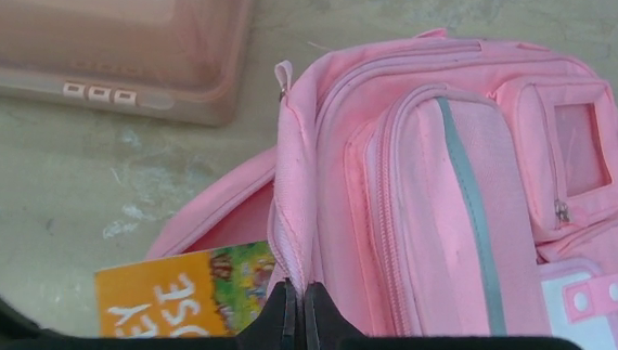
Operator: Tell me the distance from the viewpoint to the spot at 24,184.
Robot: 17.5 in
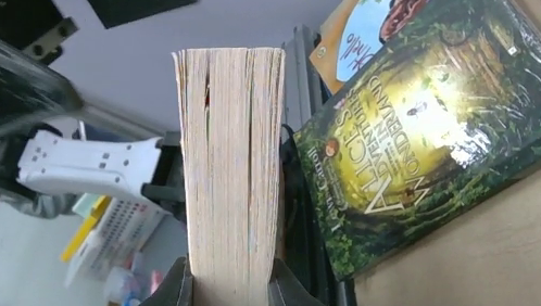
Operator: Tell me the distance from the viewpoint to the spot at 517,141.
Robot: 11.3 in
